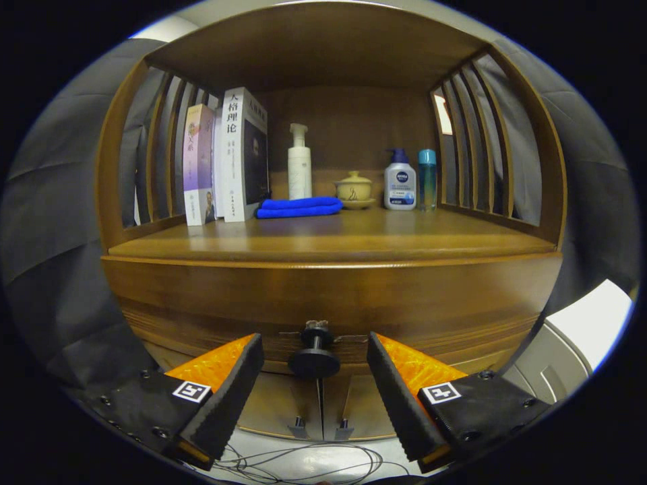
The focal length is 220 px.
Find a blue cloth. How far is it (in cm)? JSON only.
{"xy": [317, 206], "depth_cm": 33.8}
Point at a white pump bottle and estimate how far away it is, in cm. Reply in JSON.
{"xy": [299, 152], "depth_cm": 35.7}
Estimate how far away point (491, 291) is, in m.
0.150
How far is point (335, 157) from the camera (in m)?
0.449
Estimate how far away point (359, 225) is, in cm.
25.4
